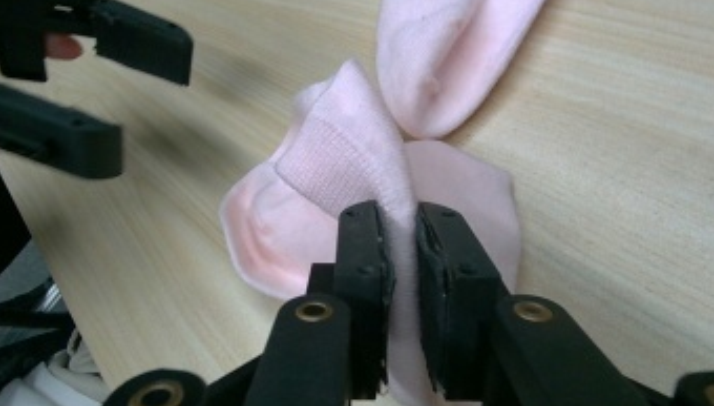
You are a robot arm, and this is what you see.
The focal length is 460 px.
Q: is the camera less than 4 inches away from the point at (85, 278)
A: Nope
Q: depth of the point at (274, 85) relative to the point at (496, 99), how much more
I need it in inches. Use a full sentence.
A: The difference in camera distance, the point at (274, 85) minus the point at (496, 99), is 2.4 inches.
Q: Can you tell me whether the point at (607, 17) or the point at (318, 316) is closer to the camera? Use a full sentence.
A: Of the point at (607, 17) and the point at (318, 316), the lower depth value goes to the point at (318, 316).
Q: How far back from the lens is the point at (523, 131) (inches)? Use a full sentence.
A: The point at (523, 131) lies at roughly 6.0 inches from the camera.
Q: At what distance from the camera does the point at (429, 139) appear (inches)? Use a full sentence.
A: Looking through the camera, the point at (429, 139) is about 6.4 inches away.
